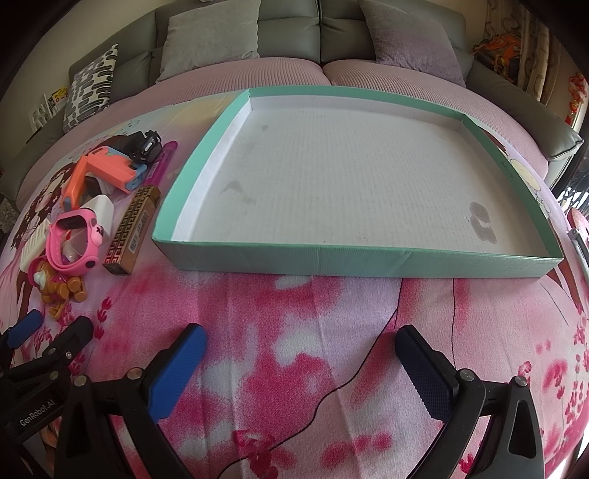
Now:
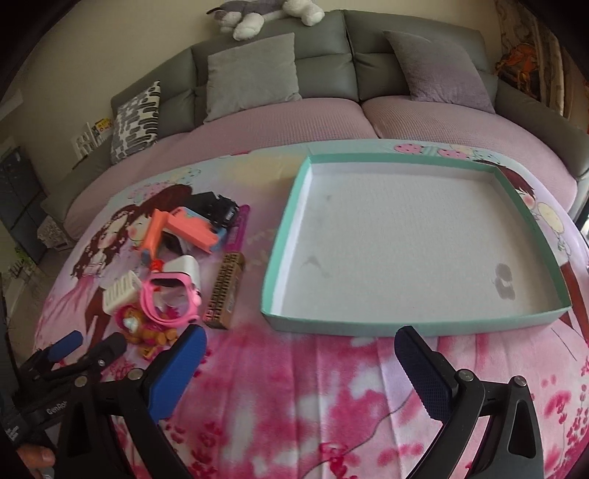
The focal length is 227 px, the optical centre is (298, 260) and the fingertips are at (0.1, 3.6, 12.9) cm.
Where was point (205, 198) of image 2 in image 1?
[133, 139]
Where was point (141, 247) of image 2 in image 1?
[64, 196]
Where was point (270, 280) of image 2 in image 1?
[171, 204]
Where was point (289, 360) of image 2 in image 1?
[195, 311]
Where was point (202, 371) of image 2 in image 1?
[104, 330]
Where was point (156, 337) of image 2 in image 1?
[58, 289]
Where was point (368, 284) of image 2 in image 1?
[302, 209]
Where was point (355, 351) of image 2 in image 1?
[281, 296]
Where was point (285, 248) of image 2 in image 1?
[201, 172]
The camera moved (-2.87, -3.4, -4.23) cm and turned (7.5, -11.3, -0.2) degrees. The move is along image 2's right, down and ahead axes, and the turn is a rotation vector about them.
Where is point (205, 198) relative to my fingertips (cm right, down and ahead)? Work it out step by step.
Match in image 1: (133, 139)
Lens distortion: too large to triangulate
Estimated depth ≈ 27.9 cm
Right of the camera ≈ -12.6 cm
Down from the camera ≈ -8.4 cm
Offset = (right, down, depth) − fingertips = (-12.6, -8.4, 27.9) − (0.1, 3.6, 12.9) = (-12.7, -12.0, 15.0) cm
Would closing now pinch that exact spot? no
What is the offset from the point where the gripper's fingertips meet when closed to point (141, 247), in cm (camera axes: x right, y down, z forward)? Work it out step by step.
Match in image 1: (64, 196)
Lens distortion: too large to triangulate
Estimated depth ≈ 23.8 cm
Right of the camera ≈ -20.0 cm
Down from the camera ≈ -1.7 cm
Offset = (right, down, depth) − fingertips = (-20.0, -1.7, 23.8) − (0.1, 3.6, 12.9) = (-20.1, -5.3, 10.9) cm
Would closing now pinch that exact spot? no
